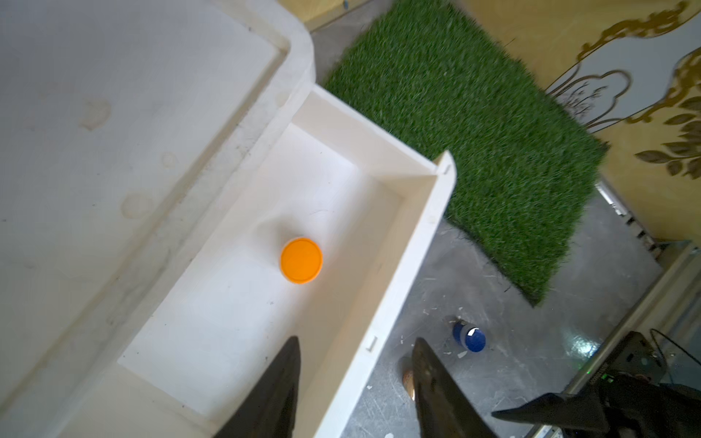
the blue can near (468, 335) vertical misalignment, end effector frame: Down by 8.4 inches.
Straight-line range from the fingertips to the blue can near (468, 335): 12.7 inches.
